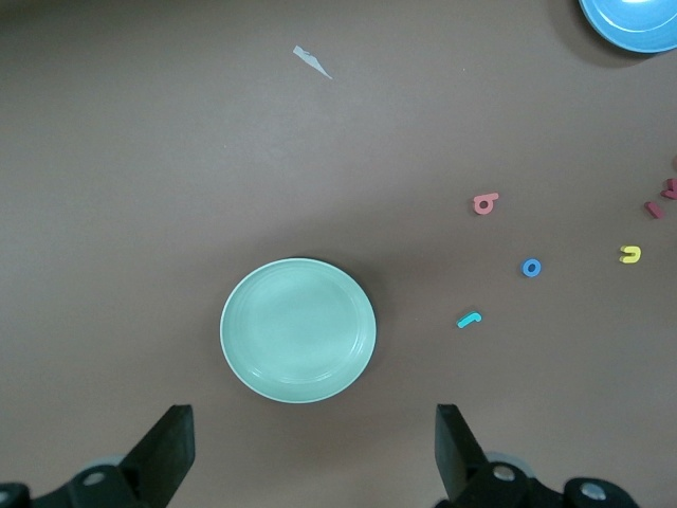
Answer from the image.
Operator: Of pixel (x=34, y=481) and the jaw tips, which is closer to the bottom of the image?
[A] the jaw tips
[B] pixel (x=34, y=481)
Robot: B
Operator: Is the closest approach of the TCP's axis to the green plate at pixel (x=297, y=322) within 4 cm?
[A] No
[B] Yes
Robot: A
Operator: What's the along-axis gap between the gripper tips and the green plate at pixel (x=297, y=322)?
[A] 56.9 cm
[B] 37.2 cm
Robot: B
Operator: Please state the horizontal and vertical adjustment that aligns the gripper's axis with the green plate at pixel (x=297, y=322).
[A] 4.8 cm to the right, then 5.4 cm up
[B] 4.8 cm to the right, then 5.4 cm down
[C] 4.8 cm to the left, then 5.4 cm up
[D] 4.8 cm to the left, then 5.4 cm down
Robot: D
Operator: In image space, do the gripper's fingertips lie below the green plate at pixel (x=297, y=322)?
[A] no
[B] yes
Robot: B
